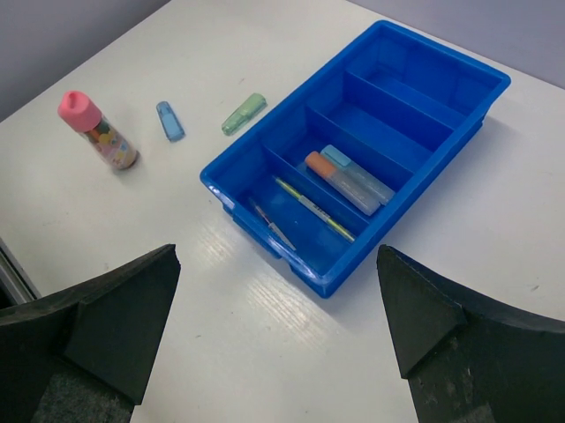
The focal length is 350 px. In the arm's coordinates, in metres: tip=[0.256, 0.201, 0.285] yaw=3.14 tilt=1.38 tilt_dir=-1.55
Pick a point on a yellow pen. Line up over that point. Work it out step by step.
Yellow pen: pixel (303, 200)
Going straight down, the gripper lands at: (317, 342)
Offset right in the image ≈ -0.011 m
Offset up in the image ≈ 0.172 m
Image right, in the arm's axes = (cos(yaw), sin(yaw)) = (cos(3.14), sin(3.14)) = (-1.000, 0.002)
Image up, in the arm's axes = (-sin(yaw), cos(yaw)) = (-0.002, -1.000)
Move = offset right × image right + offset up × image up = -0.011 × (-1.000, 0.002) + 0.172 × (-0.002, -1.000) = (0.011, -0.172) m
New position = tip + move = (0.256, 0.201) + (0.011, -0.172) = (0.267, 0.029) m
Length of the move = √(0.011² + (-0.172)²) = 0.172 m
Already lined up (within 0.02 m)? 0.172 ≥ 0.02, so no
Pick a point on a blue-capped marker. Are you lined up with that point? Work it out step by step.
Blue-capped marker: pixel (173, 129)
Going straight down, the gripper lands at: (317, 342)
Offset right in the image ≈ -0.209 m
Offset up in the image ≈ 0.308 m
Image right, in the arm's axes = (cos(yaw), sin(yaw)) = (cos(3.14), sin(3.14)) = (-1.000, 0.002)
Image up, in the arm's axes = (-sin(yaw), cos(yaw)) = (-0.002, -1.000)
Move = offset right × image right + offset up × image up = -0.209 × (-1.000, 0.002) + 0.308 × (-0.002, -1.000) = (0.208, -0.308) m
New position = tip + move = (0.256, 0.201) + (0.208, -0.308) = (0.464, -0.107) m
Length of the move = √(0.208² + (-0.308)²) = 0.372 m
Lined up (within 0.02 m)? 0.372 ≥ 0.02, so no
